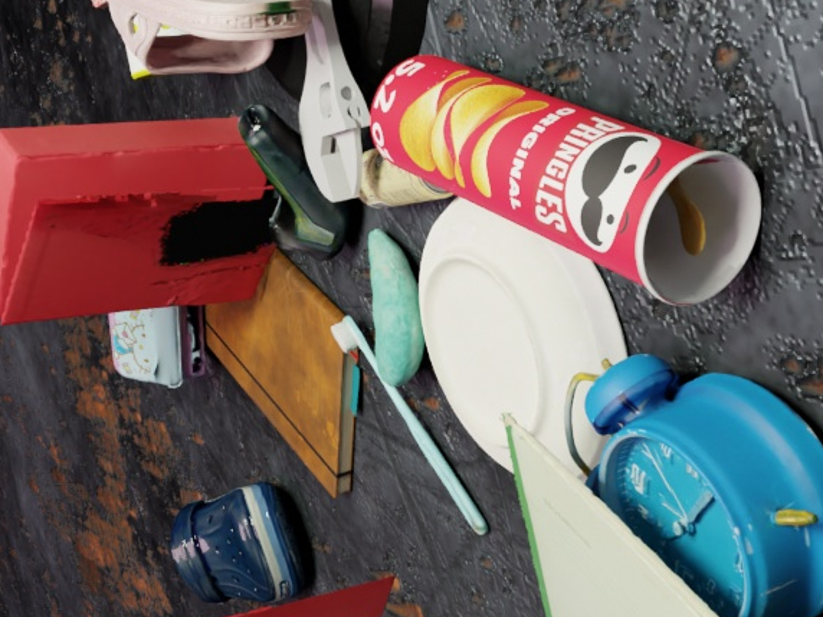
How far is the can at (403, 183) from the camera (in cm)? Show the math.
Edges: (365, 151), (447, 199)
Physical size across the view ~ 5.8 cm
Size in pixels = sqrt((447 - 365)**2 + (199 - 151)**2) = 95 px
Focal length ~ 1320 px
Depth = focal length * physical size / size in pixels = 1320 * 5.8 / 95 = 80.6 cm
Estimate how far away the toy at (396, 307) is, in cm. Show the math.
Edges: (380, 228), (400, 386)
Physical size across the view ~ 10.5 cm
Size in pixels = sqrt((400 - 380)**2 + (386 - 228)**2) = 159 px
Depth = focal length * physical size / size in pixels = 1320 * 10.5 / 159 = 87.2 cm
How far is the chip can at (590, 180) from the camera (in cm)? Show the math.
Edges: (388, 74), (750, 253)
Physical size across the view ~ 20.1 cm
Size in pixels = sqrt((750 - 388)**2 + (253 - 74)**2) = 404 px
Depth = focal length * physical size / size in pixels = 1320 * 20.1 / 404 = 65.7 cm
